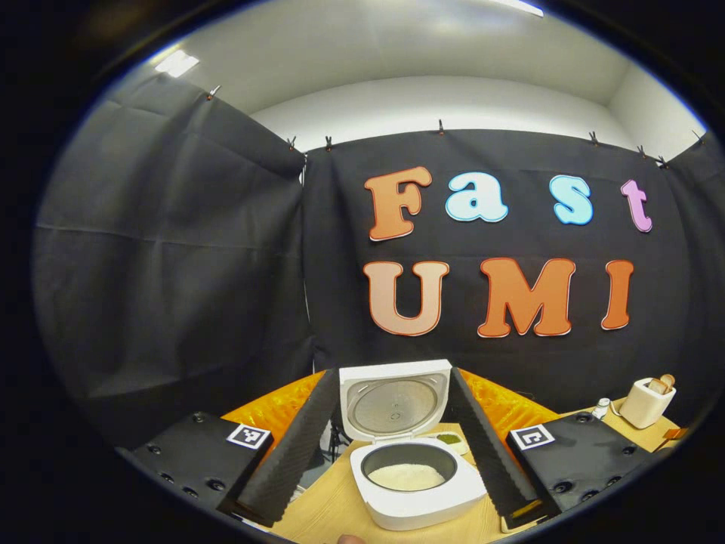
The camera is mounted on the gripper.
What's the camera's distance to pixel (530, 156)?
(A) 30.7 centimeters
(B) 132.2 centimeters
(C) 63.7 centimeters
C
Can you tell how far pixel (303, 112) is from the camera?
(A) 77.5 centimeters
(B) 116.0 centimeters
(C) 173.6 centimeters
B
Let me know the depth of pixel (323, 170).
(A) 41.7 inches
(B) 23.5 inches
A
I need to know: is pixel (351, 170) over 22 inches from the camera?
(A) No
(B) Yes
B
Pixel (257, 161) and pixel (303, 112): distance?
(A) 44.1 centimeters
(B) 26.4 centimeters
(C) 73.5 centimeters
C
